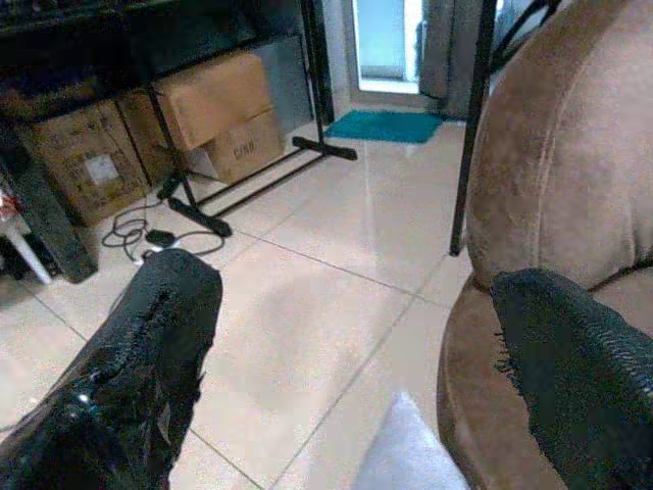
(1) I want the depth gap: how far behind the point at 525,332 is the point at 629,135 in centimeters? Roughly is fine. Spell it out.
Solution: Thirty-four centimetres.
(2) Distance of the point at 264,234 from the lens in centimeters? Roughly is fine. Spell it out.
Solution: One hundred thirty-four centimetres.
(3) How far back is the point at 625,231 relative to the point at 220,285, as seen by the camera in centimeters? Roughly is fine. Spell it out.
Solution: Thirty-six centimetres.
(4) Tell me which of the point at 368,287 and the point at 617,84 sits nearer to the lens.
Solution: The point at 617,84.
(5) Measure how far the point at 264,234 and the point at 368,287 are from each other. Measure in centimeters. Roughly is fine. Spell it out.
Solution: Forty-three centimetres.
